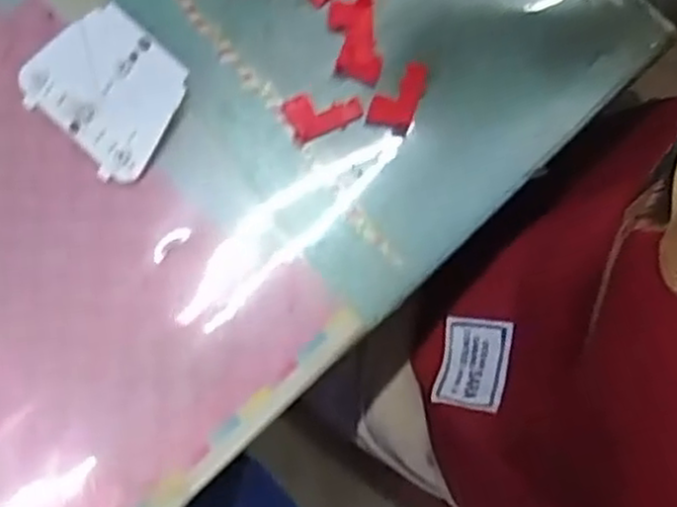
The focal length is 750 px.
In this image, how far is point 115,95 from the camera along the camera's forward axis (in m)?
0.374

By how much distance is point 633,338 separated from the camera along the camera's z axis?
1.031 feet

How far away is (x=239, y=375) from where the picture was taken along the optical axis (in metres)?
0.366

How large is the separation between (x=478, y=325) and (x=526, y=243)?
0.058 m

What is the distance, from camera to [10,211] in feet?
1.224

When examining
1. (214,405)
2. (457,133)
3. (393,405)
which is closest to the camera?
(214,405)

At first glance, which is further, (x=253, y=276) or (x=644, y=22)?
(x=644, y=22)

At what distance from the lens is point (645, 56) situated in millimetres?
417

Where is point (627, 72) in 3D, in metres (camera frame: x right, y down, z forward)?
(0.149, -0.094, 0.415)

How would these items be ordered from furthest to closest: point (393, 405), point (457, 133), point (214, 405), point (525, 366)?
point (393, 405) → point (525, 366) → point (457, 133) → point (214, 405)

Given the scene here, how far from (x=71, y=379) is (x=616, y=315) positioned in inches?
9.89

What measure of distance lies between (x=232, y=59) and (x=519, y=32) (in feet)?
0.506

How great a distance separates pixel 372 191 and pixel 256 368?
108 millimetres

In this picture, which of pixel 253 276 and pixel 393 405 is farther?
pixel 393 405

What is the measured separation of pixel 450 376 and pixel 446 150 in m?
0.155

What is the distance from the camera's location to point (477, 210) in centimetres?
39.4

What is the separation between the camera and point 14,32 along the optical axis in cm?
38.8

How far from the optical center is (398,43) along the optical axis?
403mm

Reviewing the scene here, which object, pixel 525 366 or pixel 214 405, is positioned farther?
pixel 525 366

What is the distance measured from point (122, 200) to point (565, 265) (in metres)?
0.264

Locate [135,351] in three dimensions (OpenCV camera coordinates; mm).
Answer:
(-100, 48, 361)

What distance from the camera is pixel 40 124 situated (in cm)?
38.3

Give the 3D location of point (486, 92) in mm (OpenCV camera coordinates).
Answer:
(77, -84, 408)
